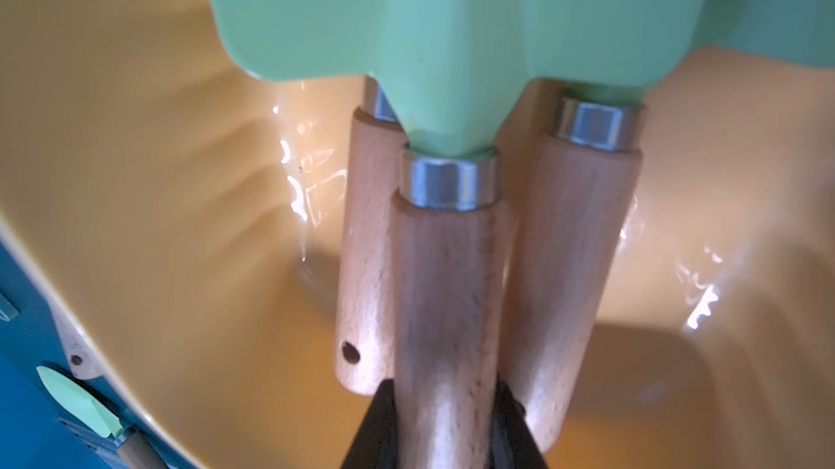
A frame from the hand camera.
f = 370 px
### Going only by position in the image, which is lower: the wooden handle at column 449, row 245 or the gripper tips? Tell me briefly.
The gripper tips are lower in the image.

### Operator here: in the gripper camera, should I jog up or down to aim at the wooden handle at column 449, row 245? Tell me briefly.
The answer is up.

